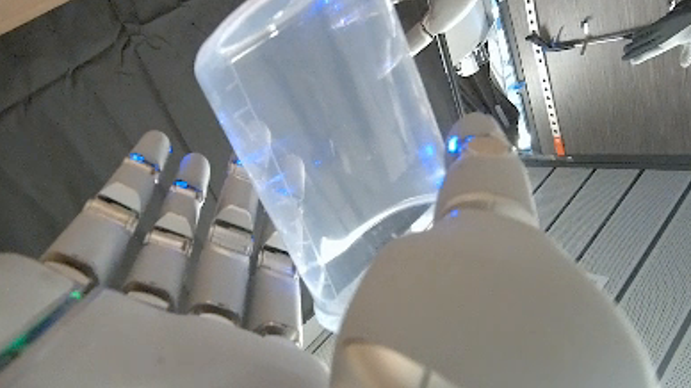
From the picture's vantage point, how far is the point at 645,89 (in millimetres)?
1972

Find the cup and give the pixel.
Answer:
(321, 148)

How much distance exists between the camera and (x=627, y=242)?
1.854m

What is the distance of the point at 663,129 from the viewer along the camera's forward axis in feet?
6.630

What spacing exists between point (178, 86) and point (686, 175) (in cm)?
220.7

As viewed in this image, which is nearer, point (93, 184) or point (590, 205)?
point (93, 184)

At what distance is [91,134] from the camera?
26.77 inches

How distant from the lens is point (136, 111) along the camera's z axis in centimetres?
72.5

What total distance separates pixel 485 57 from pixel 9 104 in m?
2.244

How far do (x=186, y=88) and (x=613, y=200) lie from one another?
80.75 inches

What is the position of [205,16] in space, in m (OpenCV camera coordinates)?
(-0.287, -0.331, 0.786)

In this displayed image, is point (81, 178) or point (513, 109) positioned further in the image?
point (513, 109)

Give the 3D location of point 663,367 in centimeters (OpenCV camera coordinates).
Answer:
(99.5, 51.8, 139.9)

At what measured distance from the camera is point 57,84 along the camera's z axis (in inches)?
24.82

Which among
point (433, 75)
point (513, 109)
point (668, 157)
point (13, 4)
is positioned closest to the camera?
point (13, 4)

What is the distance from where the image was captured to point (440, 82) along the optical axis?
1.223 m

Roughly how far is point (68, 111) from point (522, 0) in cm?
210.9

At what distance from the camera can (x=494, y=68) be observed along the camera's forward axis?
2.420 metres
